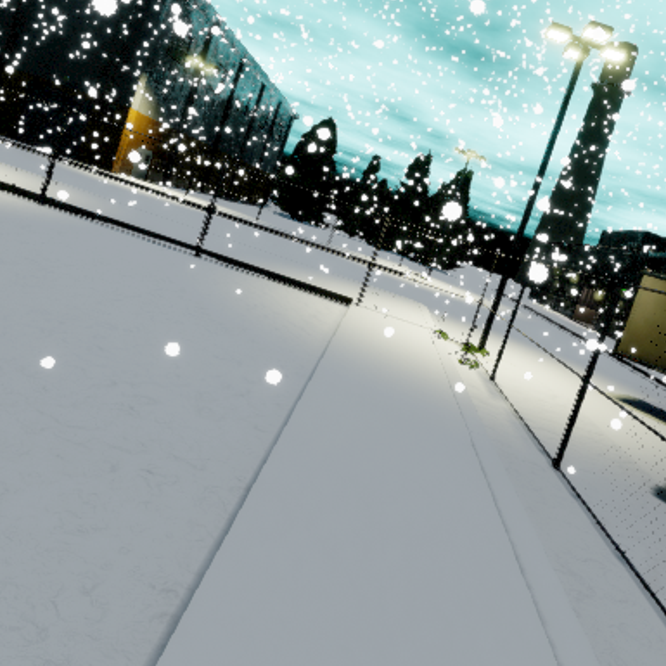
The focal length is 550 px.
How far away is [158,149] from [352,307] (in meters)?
38.6

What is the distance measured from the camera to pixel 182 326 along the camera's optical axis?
9808mm

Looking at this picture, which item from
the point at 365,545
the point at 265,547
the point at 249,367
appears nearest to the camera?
the point at 265,547

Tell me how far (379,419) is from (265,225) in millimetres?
33515

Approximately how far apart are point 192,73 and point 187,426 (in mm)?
50233

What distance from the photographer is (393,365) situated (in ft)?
36.3

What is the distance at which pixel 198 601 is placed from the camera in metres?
3.71

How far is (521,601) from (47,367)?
16.9ft

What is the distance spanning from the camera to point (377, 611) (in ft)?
13.4

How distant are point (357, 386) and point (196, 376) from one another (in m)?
2.53

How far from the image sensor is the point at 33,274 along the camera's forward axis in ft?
33.2

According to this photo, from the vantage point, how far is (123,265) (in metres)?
13.0

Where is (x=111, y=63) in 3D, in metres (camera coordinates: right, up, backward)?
(-15.44, 19.14, -38.66)

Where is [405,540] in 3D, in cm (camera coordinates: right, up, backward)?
(66, -175, -502)

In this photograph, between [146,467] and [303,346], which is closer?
[146,467]

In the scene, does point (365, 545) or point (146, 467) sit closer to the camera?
point (365, 545)

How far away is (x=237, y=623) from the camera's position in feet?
11.9

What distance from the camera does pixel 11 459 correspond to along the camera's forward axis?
4.82m

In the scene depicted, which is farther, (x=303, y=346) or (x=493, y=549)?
(x=303, y=346)

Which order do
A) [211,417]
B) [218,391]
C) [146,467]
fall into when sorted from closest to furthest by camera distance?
1. [146,467]
2. [211,417]
3. [218,391]

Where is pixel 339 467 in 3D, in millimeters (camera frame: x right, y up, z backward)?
(110, -1350, -5996)

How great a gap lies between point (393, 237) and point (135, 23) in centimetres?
3798

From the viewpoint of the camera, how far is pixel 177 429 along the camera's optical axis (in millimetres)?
6120
